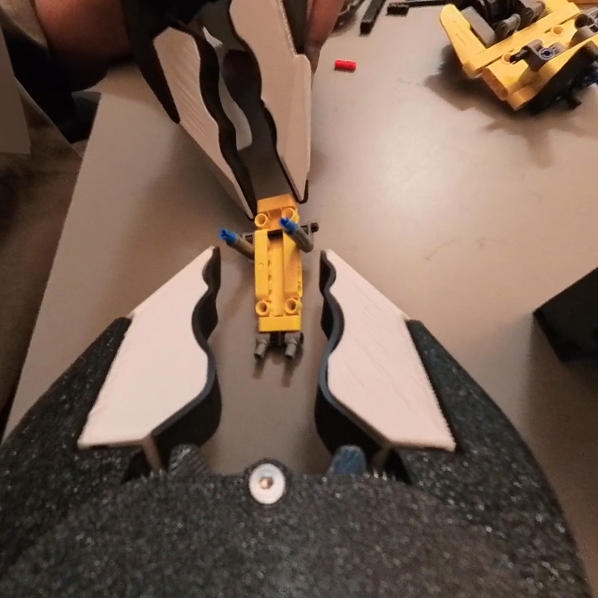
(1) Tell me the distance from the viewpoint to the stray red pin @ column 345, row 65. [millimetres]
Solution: 225 millimetres from the camera.
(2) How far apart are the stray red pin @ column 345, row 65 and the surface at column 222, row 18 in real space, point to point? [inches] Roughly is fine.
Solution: Somewhere around 4 inches.
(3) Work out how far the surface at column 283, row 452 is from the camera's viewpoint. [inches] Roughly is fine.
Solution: Estimated at 6 inches.
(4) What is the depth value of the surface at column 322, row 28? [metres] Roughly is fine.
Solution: Roughly 0.16 metres.
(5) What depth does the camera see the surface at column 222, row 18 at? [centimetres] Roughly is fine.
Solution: Depth: 16 centimetres.
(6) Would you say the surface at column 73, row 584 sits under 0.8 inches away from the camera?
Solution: no
